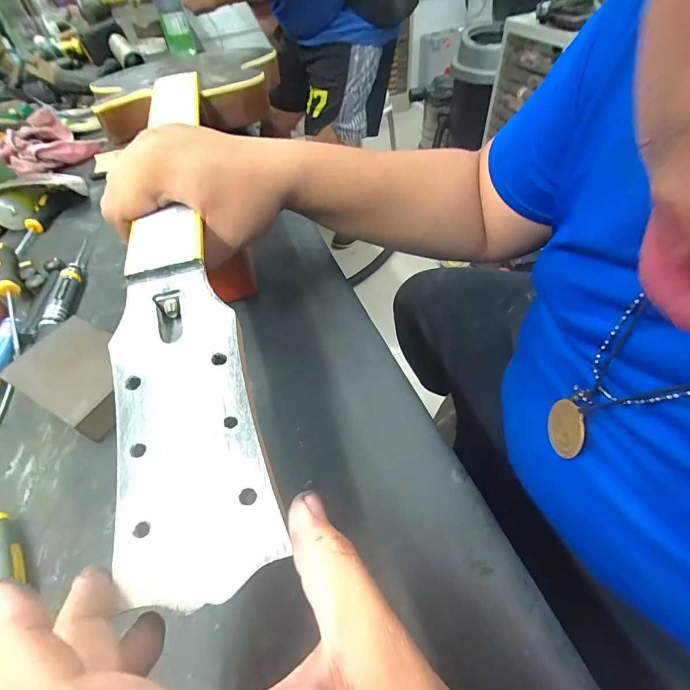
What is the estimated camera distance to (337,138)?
124.5cm

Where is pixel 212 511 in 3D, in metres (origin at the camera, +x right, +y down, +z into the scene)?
(-0.058, 0.073, 0.158)

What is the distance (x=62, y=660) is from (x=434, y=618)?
0.163m

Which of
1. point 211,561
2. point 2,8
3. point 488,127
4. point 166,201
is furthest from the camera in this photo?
point 488,127

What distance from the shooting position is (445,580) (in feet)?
0.635

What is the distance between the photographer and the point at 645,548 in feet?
0.687

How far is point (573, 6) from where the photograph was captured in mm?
953

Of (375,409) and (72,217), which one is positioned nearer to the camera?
(375,409)

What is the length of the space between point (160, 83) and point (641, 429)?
2.061ft

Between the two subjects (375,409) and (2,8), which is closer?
(375,409)

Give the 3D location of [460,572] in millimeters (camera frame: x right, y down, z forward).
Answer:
(62, 123, 195)

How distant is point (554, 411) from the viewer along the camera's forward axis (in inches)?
11.52

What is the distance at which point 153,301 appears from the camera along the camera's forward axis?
0.661 feet

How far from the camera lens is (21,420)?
0.280 m

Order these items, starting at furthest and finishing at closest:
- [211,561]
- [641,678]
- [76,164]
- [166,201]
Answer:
[76,164], [641,678], [166,201], [211,561]

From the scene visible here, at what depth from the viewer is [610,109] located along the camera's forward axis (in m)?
0.218

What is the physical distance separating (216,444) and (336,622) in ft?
0.293

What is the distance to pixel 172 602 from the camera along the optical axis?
143 mm

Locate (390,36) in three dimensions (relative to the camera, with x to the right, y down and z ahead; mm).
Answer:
(155, -1056, 1229)

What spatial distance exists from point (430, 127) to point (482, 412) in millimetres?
2006

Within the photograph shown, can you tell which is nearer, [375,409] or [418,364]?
[375,409]

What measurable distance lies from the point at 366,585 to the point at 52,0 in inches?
62.76

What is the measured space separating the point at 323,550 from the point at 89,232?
18.68 inches
